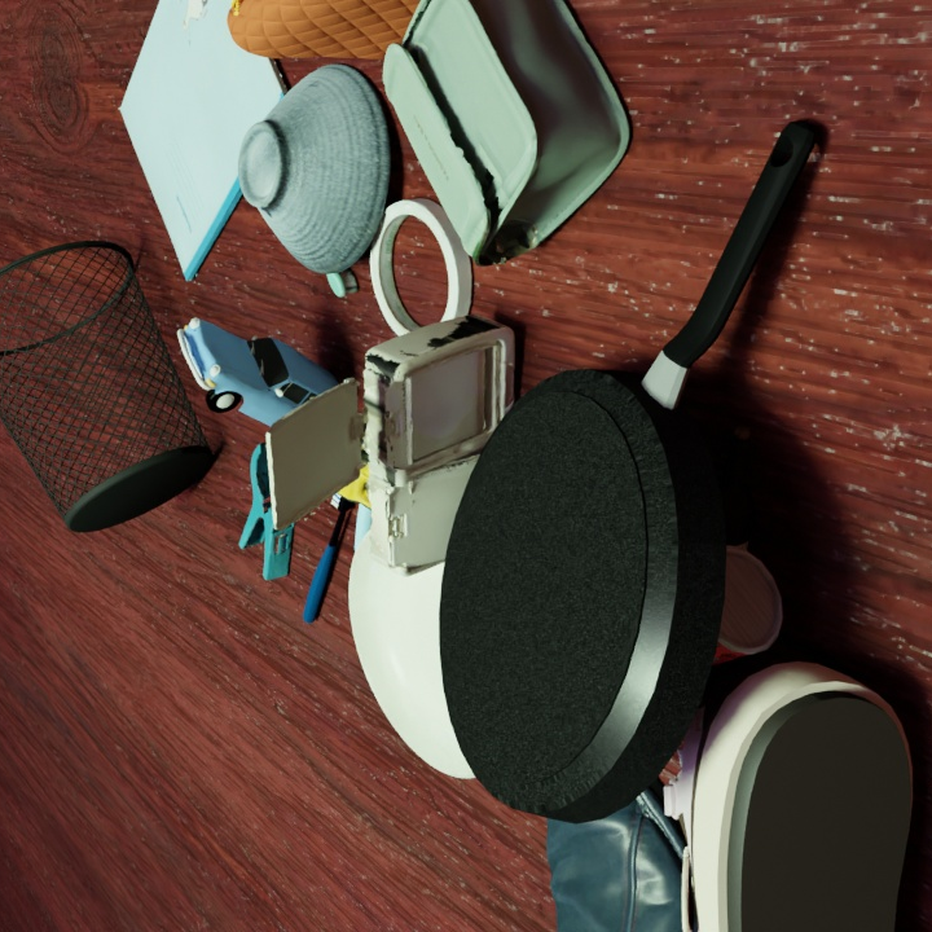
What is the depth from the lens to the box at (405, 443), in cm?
67.4
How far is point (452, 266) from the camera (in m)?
0.745
